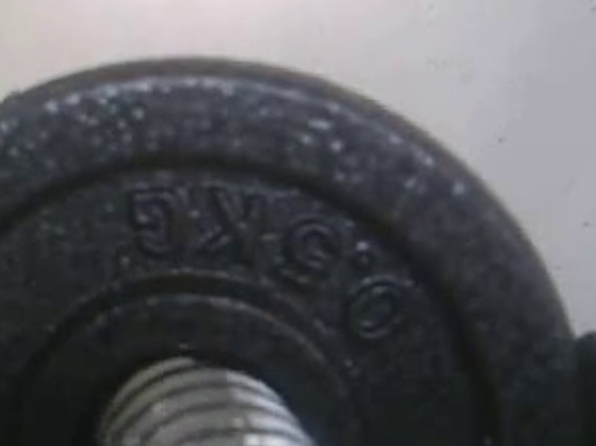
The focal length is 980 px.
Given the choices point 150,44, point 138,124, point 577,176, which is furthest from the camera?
point 150,44

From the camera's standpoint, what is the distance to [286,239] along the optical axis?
94 millimetres

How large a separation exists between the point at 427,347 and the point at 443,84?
0.500 feet

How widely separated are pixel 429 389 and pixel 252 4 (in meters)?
0.231

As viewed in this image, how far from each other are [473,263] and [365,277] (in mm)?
10

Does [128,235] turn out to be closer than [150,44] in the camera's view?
Yes

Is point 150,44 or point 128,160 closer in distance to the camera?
point 128,160

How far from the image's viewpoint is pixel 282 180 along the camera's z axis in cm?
9.2

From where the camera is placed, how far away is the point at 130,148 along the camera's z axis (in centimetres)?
8.9

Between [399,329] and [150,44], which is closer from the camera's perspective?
[399,329]

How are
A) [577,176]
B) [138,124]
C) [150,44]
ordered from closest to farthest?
[138,124] → [577,176] → [150,44]

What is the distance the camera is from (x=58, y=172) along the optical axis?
0.290 feet

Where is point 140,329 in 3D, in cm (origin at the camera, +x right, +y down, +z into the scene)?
(-1.5, 1.0, 9.1)

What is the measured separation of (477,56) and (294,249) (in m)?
0.152

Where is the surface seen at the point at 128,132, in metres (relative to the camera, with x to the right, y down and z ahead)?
(-0.015, -0.008, 0.089)

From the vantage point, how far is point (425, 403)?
99 mm

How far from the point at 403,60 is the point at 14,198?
0.586 feet

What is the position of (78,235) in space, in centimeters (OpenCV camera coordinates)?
(-2.0, 0.1, 9.0)

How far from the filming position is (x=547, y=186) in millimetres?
217

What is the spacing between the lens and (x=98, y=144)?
0.291 feet

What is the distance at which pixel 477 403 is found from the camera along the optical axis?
0.327ft

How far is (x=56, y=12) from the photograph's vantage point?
44.4 centimetres
